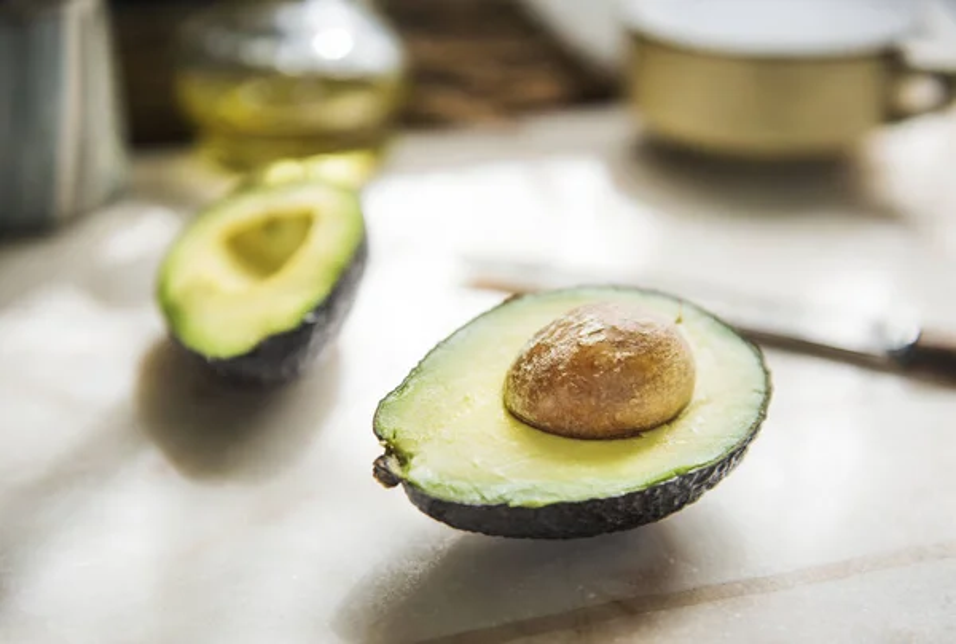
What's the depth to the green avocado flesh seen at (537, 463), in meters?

It's roughly 0.435 m from the lens.

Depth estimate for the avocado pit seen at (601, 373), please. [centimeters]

I'd estimate 45.2 cm.

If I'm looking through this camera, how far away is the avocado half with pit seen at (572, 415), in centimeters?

Around 44.6 cm.

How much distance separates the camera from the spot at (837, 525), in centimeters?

Depth: 48.7 cm.

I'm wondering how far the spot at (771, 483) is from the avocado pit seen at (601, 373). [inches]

I'd say 3.1 in.

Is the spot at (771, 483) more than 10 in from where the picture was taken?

Yes.

